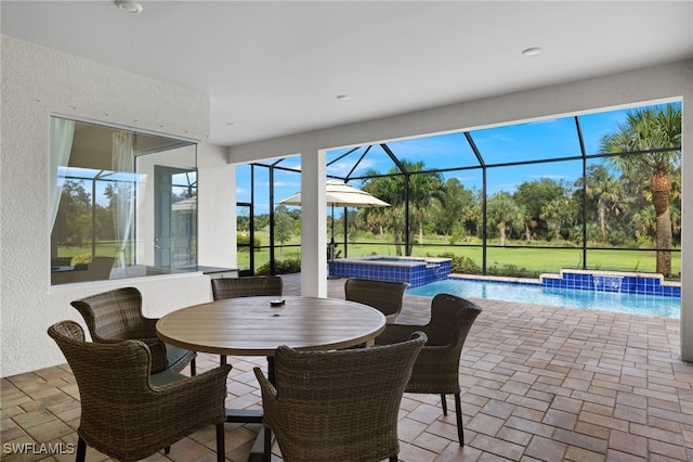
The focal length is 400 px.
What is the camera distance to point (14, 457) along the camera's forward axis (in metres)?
2.14

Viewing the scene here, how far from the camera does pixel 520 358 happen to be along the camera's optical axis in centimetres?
378

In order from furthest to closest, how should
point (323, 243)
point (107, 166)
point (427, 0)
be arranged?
point (323, 243)
point (107, 166)
point (427, 0)

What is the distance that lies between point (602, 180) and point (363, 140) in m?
8.22

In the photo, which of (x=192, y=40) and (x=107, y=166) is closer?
(x=192, y=40)

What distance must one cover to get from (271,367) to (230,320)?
0.41 metres

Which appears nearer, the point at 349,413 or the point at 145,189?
the point at 349,413

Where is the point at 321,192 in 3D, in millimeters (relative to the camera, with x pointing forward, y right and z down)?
(6461, -416, -628)

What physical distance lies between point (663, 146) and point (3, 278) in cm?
1041

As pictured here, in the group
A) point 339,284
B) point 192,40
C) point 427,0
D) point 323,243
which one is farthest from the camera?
point 339,284

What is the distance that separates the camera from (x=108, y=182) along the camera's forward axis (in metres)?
4.12

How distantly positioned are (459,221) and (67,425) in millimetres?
11523

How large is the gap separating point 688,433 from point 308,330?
95.1 inches

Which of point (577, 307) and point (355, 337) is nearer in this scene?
point (355, 337)

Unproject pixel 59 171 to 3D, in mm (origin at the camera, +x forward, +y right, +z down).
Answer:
(3703, -2691, -552)

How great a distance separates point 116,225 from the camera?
4.18 m

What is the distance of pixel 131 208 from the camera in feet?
14.2

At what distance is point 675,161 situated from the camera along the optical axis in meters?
8.57

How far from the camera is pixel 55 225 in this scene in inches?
144

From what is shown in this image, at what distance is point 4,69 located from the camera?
10.8 feet

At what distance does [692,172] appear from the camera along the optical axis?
372 centimetres

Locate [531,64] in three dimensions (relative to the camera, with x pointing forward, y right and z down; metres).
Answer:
(3.87, 1.81, -1.63)

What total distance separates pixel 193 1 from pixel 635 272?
10.1 meters
